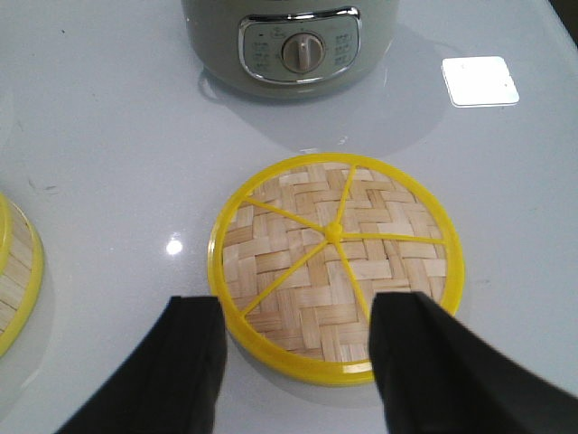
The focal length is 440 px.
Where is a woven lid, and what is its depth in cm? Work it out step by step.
Location: (326, 231)
Edges: (238, 338), (423, 188)
Size in pixels = sqrt((423 - 238)^2 + (338 - 188)^2) = 238 px
Real size ≈ 21.9 cm
Distance = focal length * real size / size in pixels = 440 * 21.9 / 238 = 40.5 cm
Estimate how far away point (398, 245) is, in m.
0.377
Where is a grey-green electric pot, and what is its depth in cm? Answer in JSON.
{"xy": [277, 49], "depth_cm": 43.3}
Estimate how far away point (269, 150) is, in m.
0.485
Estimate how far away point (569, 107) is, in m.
0.507
